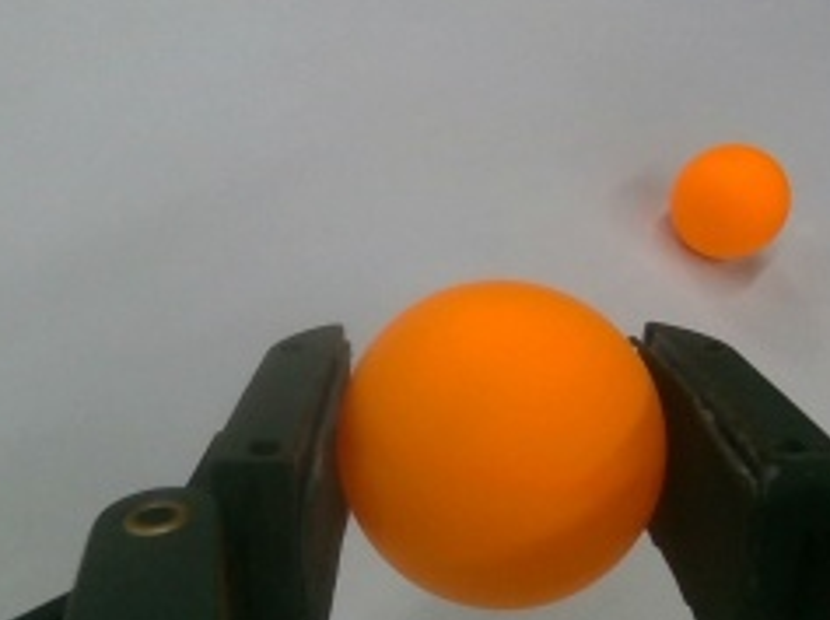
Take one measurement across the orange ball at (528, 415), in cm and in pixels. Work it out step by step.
Physical span ~ 3.4 cm
Opposite edges: (386, 558), (614, 330)
Span in pixels = sqrt((614 - 386)**2 + (558 - 330)**2) = 322 px
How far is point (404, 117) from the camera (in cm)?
28.5
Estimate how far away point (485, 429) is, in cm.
6.8
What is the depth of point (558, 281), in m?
0.253
